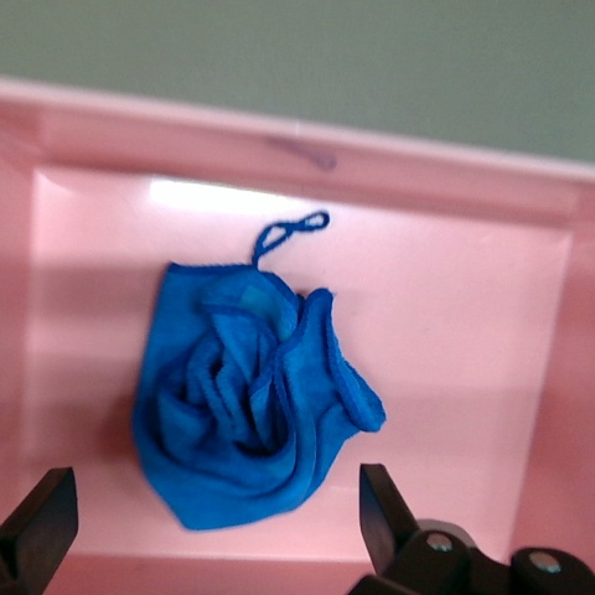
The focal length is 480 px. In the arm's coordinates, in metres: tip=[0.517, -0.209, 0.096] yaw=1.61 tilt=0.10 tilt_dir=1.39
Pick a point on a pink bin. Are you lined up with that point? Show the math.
Pink bin: pixel (482, 272)
Going straight down, the gripper lands at: (211, 402)
Error right in the picture ≈ 0.156 m
Error up in the picture ≈ 0.058 m
Picture right, in the arm's axes = (cos(yaw), sin(yaw)) = (cos(1.61), sin(1.61)) = (-0.039, 0.999)
Picture up, in the arm's axes = (-sin(yaw), cos(yaw)) = (-0.999, -0.039)
Move = error right × picture right + error up × picture up = 0.156 × (-0.039, 0.999) + 0.058 × (-0.999, -0.039) = (-0.064, 0.154) m
New position = tip + move = (0.517, -0.209) + (-0.064, 0.154) = (0.453, -0.055) m
Length of the move = √((-0.064)² + 0.154²) = 0.167 m
Lined up (within 0.02 m)? 0.167 ≥ 0.02, so no
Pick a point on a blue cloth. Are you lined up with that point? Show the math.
Blue cloth: pixel (251, 399)
Going straight down, the gripper lands at: (211, 402)
Error right in the picture ≈ 0.018 m
Error up in the picture ≈ 0.002 m
Picture right, in the arm's axes = (cos(yaw), sin(yaw)) = (cos(1.61), sin(1.61)) = (-0.039, 0.999)
Picture up, in the arm's axes = (-sin(yaw), cos(yaw)) = (-0.999, -0.039)
Move = error right × picture right + error up × picture up = 0.018 × (-0.039, 0.999) + 0.002 × (-0.999, -0.039) = (-0.003, 0.018) m
New position = tip + move = (0.517, -0.209) + (-0.003, 0.018) = (0.514, -0.191) m
Length of the move = √((-0.003)² + 0.018²) = 0.018 m
Lined up (within 0.02 m)? 0.018 < 0.02, so yes
